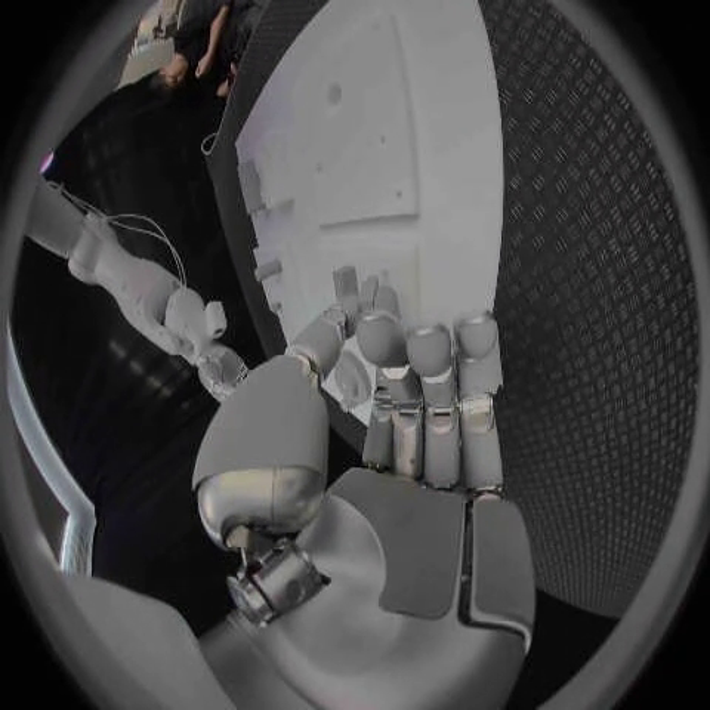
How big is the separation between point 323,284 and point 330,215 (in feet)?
0.226

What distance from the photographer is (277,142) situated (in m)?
0.159

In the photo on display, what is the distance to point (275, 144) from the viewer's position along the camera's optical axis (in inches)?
6.25

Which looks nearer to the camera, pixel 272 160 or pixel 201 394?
pixel 272 160

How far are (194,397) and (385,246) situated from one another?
1.488 m

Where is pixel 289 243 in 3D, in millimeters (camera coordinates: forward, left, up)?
(236, 89, 116)

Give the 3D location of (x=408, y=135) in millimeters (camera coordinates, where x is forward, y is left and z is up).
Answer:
(87, -29, 102)

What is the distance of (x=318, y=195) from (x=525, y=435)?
234mm

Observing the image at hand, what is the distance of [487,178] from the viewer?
0.076 meters

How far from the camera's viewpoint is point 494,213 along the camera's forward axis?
8.2 centimetres

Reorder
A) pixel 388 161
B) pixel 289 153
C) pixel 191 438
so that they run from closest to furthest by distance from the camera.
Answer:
1. pixel 388 161
2. pixel 289 153
3. pixel 191 438

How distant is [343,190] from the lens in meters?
0.135

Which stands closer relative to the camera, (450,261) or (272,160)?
(450,261)

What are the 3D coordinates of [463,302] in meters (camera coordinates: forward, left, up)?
(0.116, -0.068, 0.027)

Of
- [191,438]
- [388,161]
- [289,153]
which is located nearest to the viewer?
[388,161]

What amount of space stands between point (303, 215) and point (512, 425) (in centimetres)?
25.2

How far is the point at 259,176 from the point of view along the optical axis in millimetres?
204

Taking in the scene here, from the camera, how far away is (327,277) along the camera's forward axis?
0.660 ft

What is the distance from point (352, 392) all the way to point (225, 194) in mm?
524

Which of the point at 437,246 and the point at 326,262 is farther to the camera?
the point at 326,262

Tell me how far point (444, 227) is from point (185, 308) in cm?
39.4

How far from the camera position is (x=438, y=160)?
0.290 ft

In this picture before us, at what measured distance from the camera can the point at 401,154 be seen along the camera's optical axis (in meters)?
0.095
